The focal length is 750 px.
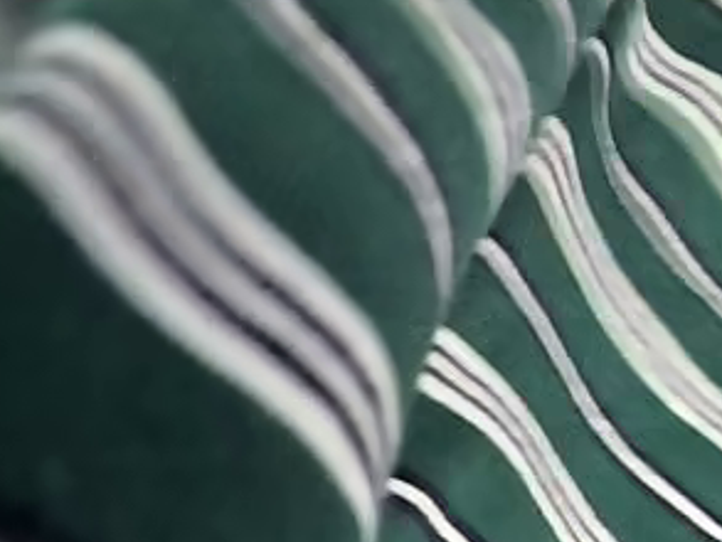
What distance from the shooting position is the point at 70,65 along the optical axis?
0.075 meters

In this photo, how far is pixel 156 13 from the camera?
0.078 m

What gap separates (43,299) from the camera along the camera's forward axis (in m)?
0.065

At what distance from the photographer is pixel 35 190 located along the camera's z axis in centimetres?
7.0

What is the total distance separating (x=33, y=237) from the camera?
0.068 m

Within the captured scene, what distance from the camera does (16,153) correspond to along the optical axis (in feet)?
0.234

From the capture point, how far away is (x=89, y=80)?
0.075 meters

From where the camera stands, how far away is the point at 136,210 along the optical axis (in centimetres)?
7.2
